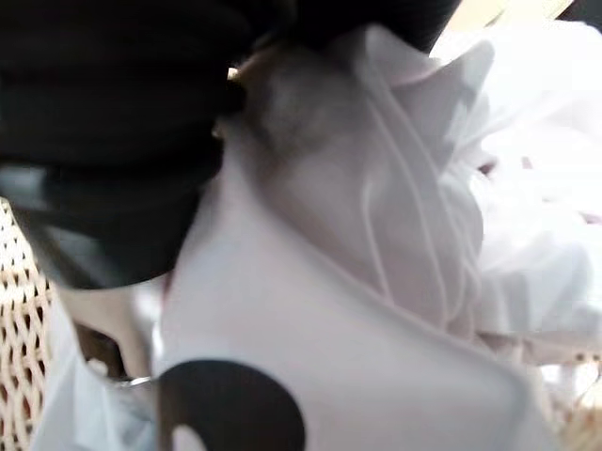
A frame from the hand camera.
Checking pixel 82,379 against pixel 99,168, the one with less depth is pixel 99,168.
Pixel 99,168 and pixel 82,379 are 0.08 m apart.
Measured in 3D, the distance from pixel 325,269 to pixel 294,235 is 0.01 m.
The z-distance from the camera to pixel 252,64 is 0.08 m.
